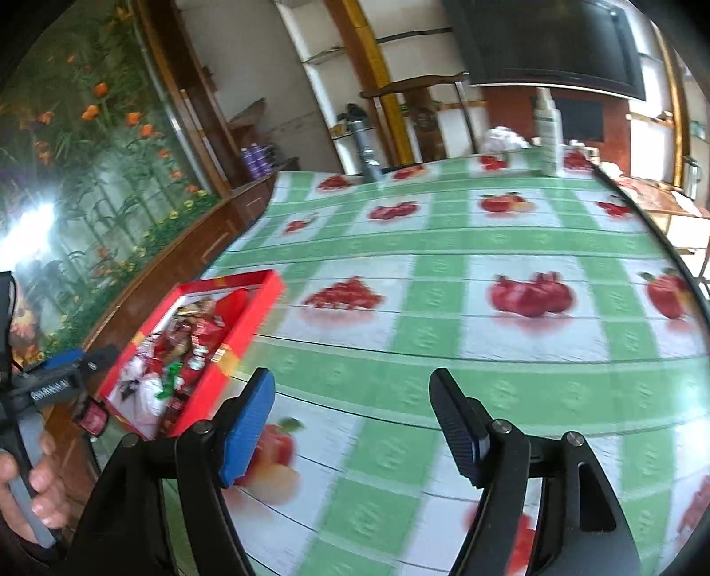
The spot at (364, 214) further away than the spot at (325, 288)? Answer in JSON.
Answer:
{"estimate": true}
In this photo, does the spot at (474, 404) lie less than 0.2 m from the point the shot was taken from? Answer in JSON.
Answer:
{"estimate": true}
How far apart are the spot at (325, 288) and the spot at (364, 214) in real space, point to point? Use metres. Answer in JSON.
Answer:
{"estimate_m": 0.200}
